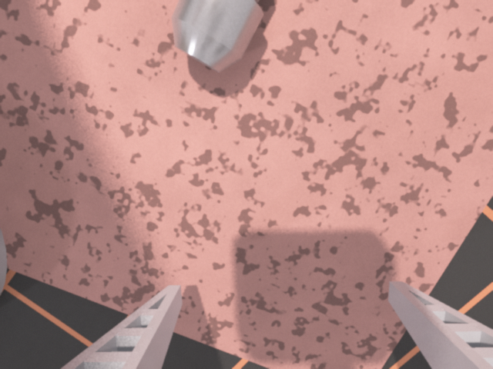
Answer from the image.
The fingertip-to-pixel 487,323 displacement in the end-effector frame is 9.1 cm right, 2.5 cm down and 1.8 cm forward.
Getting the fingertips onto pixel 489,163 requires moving 7.8 cm right, 4.6 cm up and 1.5 cm forward.
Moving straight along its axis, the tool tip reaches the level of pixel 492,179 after 1.5 cm.
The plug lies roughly 9.1 cm from the fingertips.
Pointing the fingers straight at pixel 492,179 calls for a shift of 8.1 cm right and 4.0 cm up.
